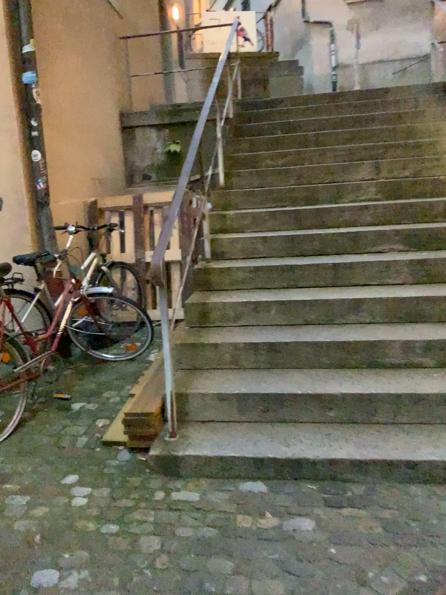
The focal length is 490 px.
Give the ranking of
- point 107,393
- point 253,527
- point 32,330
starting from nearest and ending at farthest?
point 253,527, point 107,393, point 32,330

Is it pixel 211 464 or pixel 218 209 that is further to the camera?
pixel 218 209

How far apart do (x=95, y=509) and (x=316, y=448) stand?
997mm

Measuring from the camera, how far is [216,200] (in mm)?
4312

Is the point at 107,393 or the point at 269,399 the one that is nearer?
the point at 269,399

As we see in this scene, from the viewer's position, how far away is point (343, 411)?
7.96 feet

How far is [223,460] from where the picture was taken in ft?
7.46

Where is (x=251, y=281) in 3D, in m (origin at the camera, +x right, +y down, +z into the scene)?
(0.19, -0.07, 3.31)

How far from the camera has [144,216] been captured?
15.3ft

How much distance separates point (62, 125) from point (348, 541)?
12.2 ft

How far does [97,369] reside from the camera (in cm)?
357

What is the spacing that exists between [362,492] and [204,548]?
0.70 metres

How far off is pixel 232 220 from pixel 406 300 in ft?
5.19

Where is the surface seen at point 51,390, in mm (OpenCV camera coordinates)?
(-1101, 641, 3172)

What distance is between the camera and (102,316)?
3.54m

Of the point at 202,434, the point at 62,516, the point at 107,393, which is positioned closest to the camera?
the point at 62,516

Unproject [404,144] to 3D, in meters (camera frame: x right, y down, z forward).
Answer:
(1.71, -1.38, 4.63)

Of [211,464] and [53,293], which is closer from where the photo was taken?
[211,464]

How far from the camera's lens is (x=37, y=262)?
12.1 feet

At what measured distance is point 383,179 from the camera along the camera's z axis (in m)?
4.05

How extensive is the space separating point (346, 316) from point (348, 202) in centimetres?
128

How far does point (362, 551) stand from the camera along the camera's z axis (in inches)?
69.4

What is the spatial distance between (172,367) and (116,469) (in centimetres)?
65
